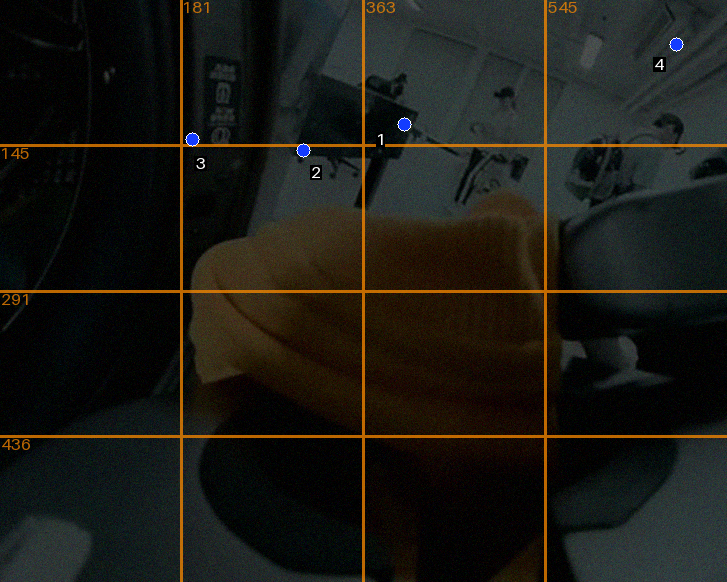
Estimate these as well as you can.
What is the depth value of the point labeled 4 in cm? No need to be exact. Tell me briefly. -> The depth is 137 centimetres.
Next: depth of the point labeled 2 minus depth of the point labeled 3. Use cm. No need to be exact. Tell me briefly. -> Close to 35 centimetres.
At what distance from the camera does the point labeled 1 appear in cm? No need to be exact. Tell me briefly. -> Close to 70 centimetres.
